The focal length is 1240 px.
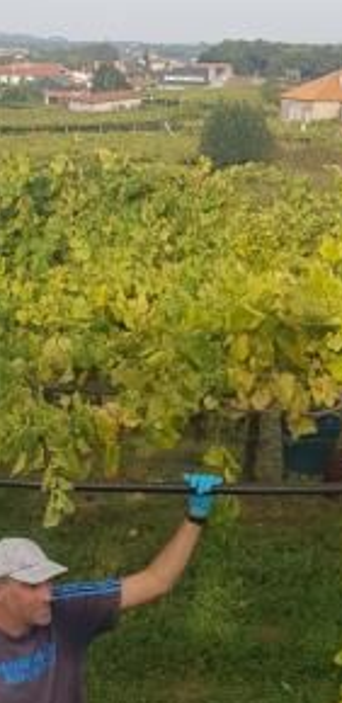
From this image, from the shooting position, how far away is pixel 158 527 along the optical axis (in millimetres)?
10537

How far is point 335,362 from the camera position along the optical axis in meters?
4.69

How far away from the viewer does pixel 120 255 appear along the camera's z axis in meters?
12.0

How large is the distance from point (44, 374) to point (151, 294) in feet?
12.8

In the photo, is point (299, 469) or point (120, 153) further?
point (120, 153)

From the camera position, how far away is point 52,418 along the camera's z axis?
485 centimetres

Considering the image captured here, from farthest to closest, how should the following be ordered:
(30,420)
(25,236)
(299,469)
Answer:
(25,236) → (299,469) → (30,420)

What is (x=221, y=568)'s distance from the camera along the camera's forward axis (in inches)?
362

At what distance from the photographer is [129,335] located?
5.47 metres

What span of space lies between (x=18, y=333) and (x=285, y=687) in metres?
3.05

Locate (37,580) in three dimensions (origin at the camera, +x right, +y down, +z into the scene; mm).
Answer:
(-409, 701, 3751)

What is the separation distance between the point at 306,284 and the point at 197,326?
505mm

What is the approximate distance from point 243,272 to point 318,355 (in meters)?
1.58

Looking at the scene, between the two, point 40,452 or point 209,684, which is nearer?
point 40,452

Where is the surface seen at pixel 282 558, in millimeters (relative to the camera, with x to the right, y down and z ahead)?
(869, 1604, 9544)

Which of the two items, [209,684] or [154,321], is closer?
[154,321]

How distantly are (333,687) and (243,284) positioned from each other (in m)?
3.10

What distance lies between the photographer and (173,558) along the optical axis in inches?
166

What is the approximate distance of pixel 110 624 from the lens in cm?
419

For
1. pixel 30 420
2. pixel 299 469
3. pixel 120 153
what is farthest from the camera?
pixel 120 153

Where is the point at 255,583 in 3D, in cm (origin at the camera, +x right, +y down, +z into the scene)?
(63, 171, 910)

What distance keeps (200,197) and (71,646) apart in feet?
42.4

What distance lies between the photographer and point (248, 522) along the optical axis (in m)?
10.6
